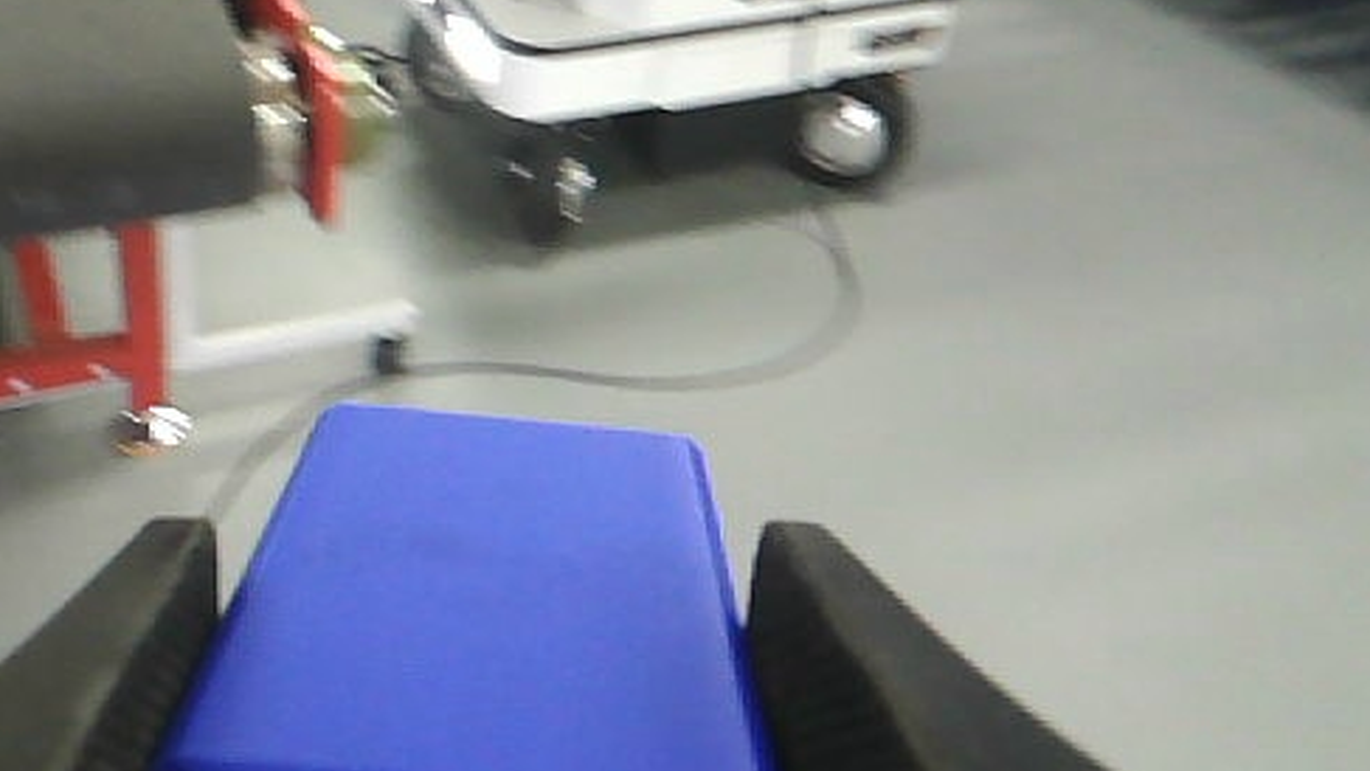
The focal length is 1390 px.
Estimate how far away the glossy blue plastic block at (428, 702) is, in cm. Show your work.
Physical size ≈ 4.2 cm
Edges: (189, 702), (752, 702)
Size in the image = 752 − 189 = 563 px
Distance from the camera = focal length × physical size / size in the image = 1390 × 4.2 / 563 = 10.4 cm
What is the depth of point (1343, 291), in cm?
203.6
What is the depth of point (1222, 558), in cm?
157.9
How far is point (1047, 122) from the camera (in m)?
2.383
